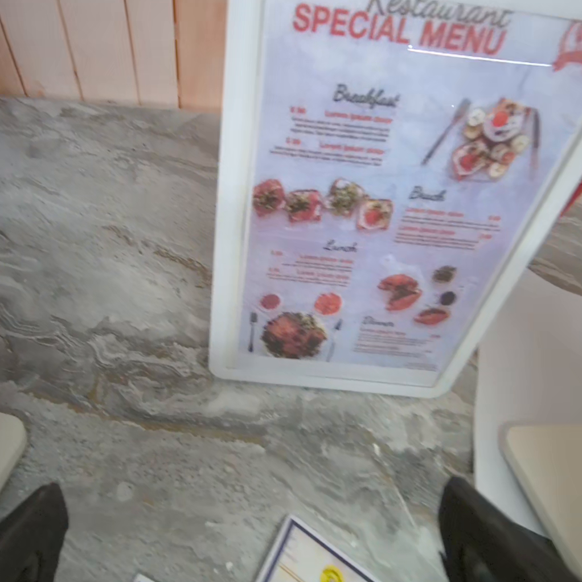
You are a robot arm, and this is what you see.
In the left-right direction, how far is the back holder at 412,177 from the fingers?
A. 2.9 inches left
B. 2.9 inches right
B
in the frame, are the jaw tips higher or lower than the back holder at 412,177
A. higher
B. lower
B
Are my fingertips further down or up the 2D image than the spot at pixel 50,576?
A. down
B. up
B
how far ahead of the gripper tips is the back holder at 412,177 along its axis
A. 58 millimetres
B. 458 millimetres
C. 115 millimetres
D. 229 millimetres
C
